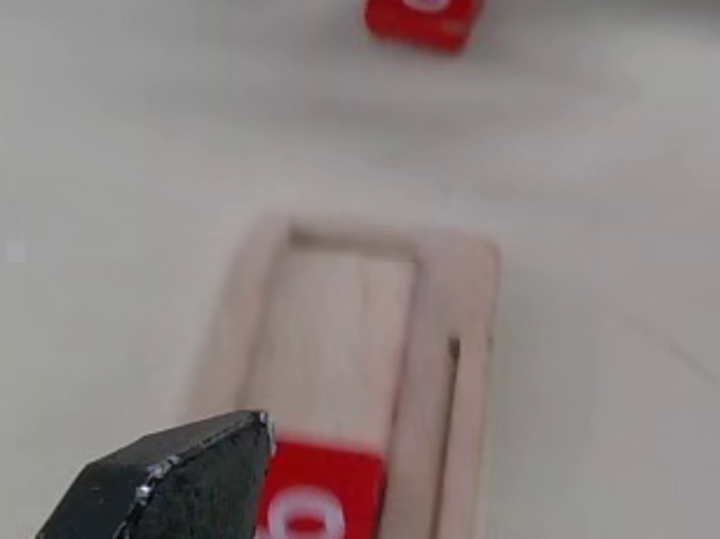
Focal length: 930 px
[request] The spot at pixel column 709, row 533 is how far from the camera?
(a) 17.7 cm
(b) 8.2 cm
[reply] a
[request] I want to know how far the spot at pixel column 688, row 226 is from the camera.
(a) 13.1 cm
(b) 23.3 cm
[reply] b
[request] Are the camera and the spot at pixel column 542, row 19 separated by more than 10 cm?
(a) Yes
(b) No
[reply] a
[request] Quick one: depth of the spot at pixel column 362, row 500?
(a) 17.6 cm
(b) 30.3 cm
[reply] a
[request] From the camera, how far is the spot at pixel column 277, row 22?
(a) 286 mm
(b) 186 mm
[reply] a
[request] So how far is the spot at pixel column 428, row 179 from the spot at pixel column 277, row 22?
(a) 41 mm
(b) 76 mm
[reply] b
